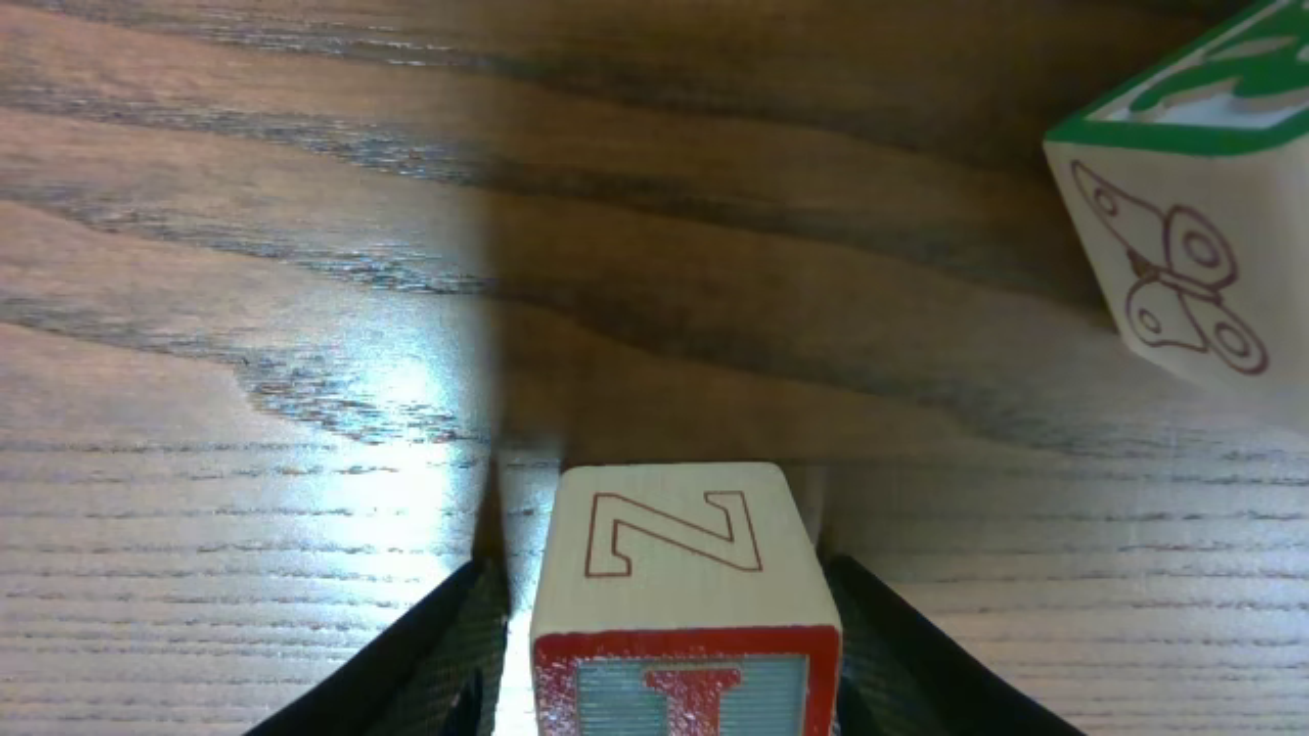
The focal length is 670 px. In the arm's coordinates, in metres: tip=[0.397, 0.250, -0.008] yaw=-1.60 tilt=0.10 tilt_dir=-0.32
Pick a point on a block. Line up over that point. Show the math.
Block: at (684, 616)
Spot straight below the gripper: (646, 595)
Offset right in the picture ≈ 0.002 m
Offset up in the picture ≈ 0.021 m (as if seen from straight overhead; perspective puts the point's pixel below the landing spot)
Picture right, in the arm's axes = (cos(yaw), sin(yaw)) = (cos(-1.60), sin(-1.60)) = (-0.029, -1.000)
Picture up, in the arm's axes = (-sin(yaw), cos(yaw)) = (1.000, -0.029)
Move = offset right × picture right + offset up × picture up = 0.002 × (-0.029, -1.000) + 0.021 × (1.000, -0.029) = (0.021, -0.003) m
Goal = tip + move = (0.397, 0.250) + (0.021, -0.003) = (0.418, 0.247) m
Length of the move = √(0.021² + (-0.003)²) = 0.021 m
Already lined up (within 0.02 m)? 0.021 ≥ 0.02, so no
